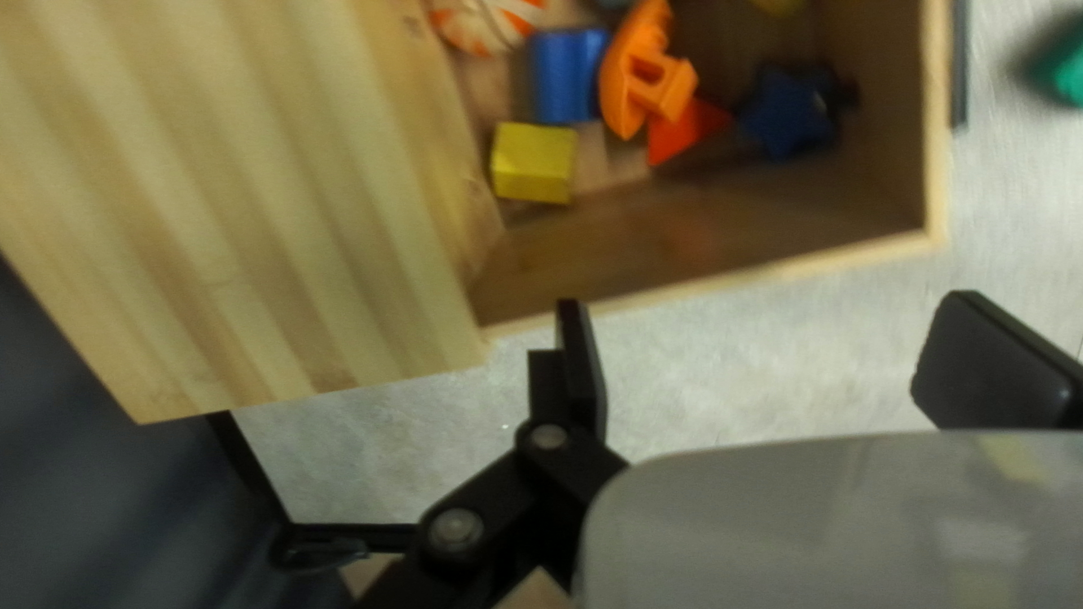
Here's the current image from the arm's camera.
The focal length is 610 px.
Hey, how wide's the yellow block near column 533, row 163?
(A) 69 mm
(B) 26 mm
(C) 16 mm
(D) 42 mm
D
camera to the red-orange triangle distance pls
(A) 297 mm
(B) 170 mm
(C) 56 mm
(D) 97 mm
A
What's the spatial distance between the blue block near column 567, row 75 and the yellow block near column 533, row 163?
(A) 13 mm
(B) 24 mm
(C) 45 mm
C
